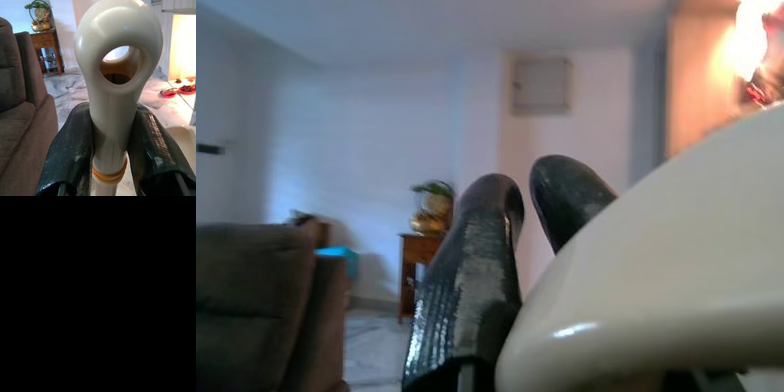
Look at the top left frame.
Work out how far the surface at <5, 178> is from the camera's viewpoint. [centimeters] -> It's roughly 50.0 centimeters from the lens.
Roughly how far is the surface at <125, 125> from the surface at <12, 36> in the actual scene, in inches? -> Roughly 34.6 inches in a straight line.
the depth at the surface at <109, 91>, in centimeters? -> 6.2 centimeters from the camera.
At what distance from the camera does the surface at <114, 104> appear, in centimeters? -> I'd say 6.4 centimeters.
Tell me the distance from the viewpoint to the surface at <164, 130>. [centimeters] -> Approximately 6.5 centimeters.
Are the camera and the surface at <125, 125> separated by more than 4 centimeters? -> yes
